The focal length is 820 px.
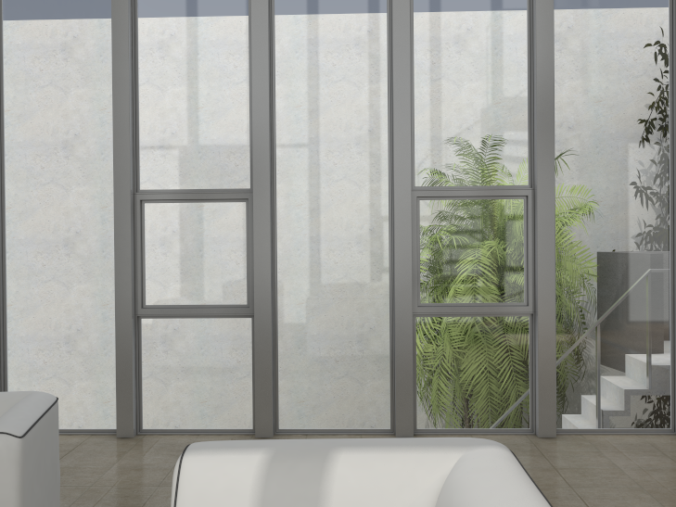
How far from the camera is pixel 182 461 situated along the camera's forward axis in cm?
228

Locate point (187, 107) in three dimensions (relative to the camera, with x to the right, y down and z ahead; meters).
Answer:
(-1.00, -0.97, 5.44)

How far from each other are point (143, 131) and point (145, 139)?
57 mm

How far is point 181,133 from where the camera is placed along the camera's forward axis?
17.9ft

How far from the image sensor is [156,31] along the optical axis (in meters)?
5.43

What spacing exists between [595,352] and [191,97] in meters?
3.15

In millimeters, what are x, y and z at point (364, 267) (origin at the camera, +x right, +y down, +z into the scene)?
(177, 92, 5434)

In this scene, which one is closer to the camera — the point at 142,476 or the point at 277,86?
the point at 142,476

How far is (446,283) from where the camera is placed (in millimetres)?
5423

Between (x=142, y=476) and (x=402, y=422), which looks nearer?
(x=142, y=476)

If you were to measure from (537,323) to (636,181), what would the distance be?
3.72 ft

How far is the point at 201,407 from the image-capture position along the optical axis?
547 centimetres

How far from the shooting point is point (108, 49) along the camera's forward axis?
17.9 ft

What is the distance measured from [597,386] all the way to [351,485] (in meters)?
3.61

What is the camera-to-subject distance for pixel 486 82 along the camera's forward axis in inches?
212

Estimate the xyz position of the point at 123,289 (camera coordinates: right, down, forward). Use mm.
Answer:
(-1401, 236, 5354)

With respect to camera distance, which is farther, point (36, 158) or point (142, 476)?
point (36, 158)

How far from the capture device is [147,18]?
17.8ft

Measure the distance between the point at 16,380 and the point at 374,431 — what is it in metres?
2.42

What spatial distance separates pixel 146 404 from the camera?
5.48 meters

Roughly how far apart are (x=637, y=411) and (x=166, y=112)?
3669mm
